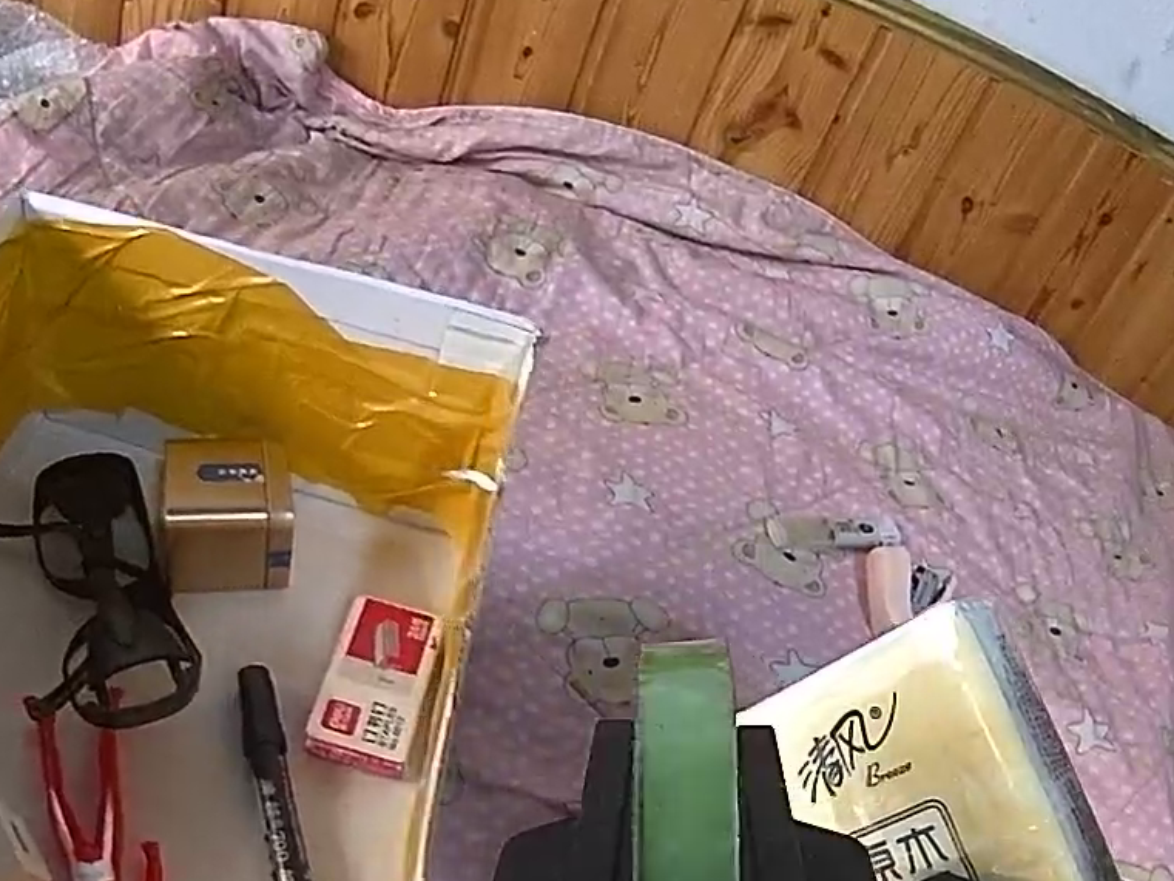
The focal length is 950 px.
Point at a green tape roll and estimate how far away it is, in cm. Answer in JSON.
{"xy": [685, 833], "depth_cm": 9.2}
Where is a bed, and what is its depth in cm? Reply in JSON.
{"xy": [991, 448], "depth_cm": 65.0}
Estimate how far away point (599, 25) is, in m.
0.601
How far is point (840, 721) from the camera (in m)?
0.154
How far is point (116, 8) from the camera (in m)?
0.562
